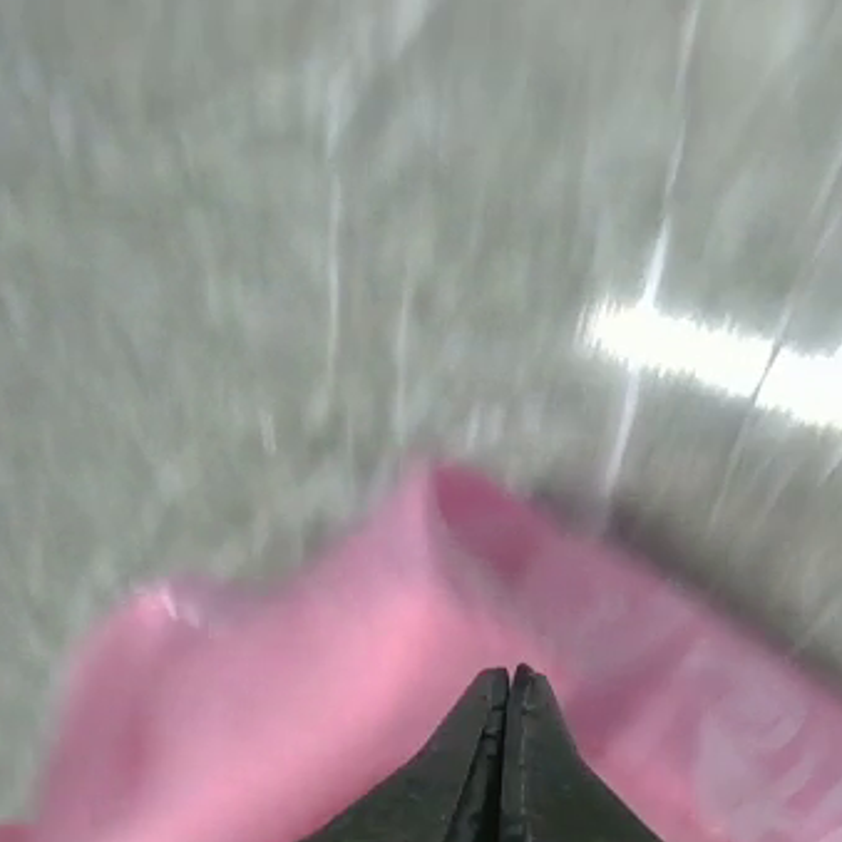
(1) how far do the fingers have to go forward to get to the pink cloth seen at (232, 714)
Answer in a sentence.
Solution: Along where the gripper points, the separation between its tips and the pink cloth seen at (232, 714) is 11.6 centimetres.
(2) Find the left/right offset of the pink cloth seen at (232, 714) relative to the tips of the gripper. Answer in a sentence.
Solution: In the left-right direction, the pink cloth seen at (232, 714) is displaced from the claw by 11.7 centimetres left.
